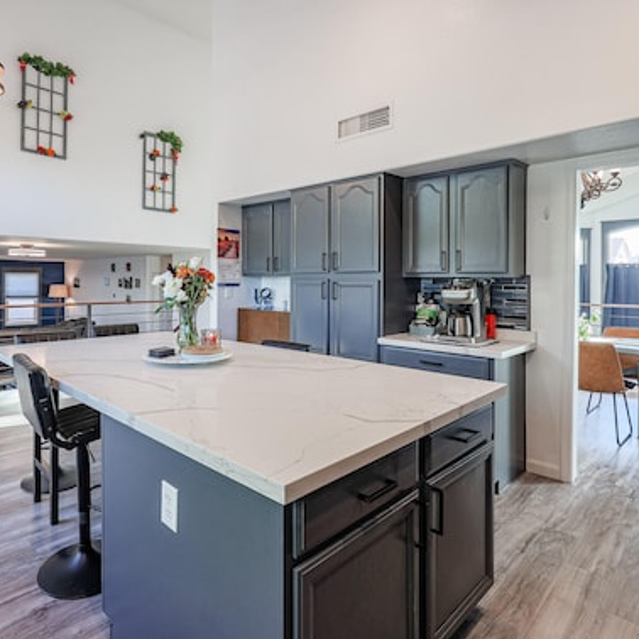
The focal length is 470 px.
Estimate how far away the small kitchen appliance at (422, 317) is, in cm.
355.3
